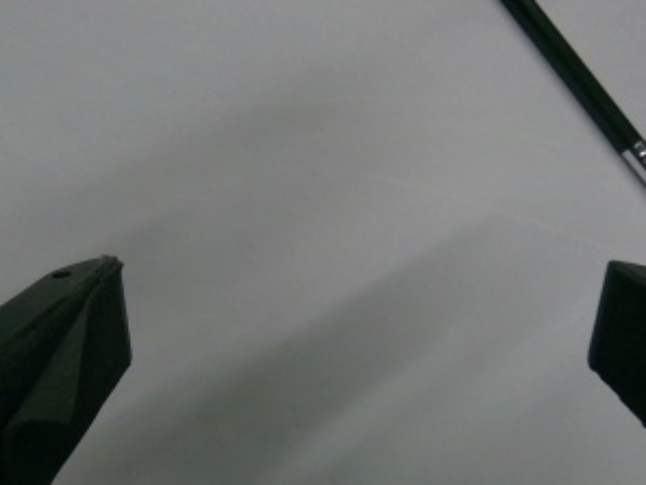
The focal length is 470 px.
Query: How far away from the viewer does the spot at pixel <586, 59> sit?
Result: It's roughly 178 millimetres from the lens.
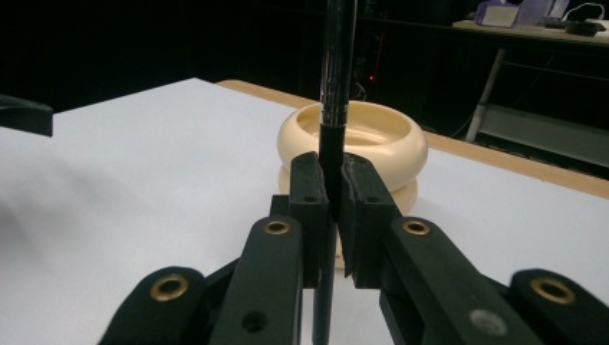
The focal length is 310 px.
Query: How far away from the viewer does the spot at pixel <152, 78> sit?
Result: It's roughly 1252 millimetres from the lens.
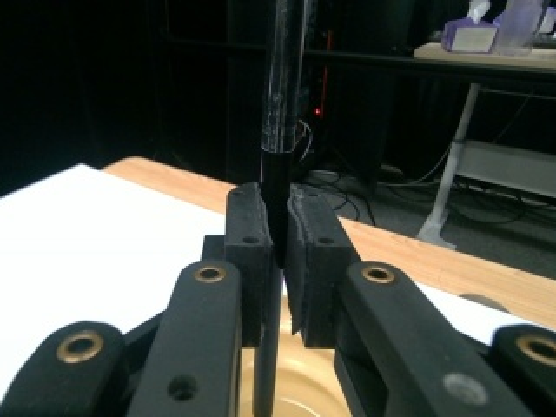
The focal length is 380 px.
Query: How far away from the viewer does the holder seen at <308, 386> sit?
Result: It's roughly 226 millimetres from the lens.
